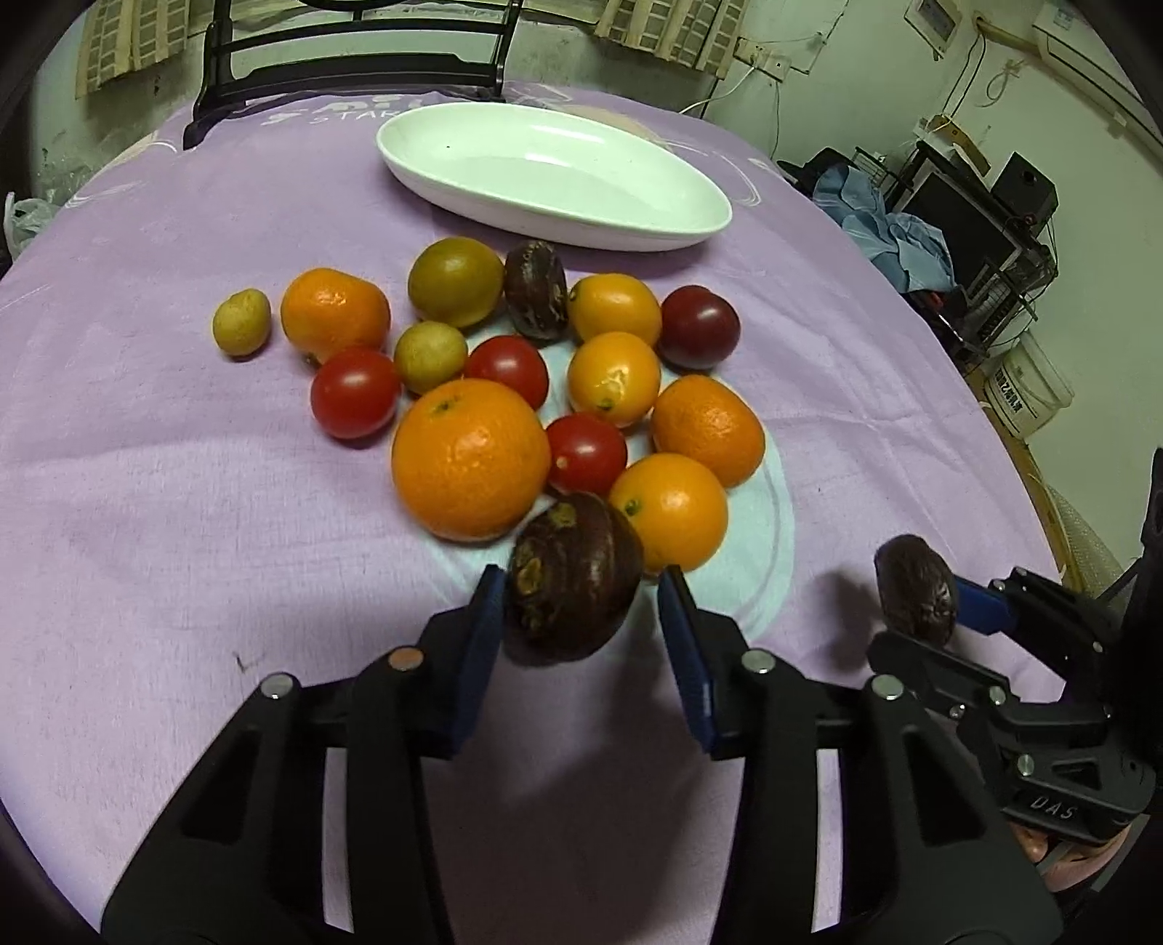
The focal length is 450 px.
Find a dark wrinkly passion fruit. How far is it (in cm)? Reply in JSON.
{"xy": [575, 565], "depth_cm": 10.1}
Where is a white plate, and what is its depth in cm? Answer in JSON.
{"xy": [535, 171], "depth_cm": 28.5}
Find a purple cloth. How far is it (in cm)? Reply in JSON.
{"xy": [575, 789], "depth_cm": 9.8}
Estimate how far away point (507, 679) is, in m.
0.112
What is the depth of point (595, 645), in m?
0.105
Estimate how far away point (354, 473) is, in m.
0.130
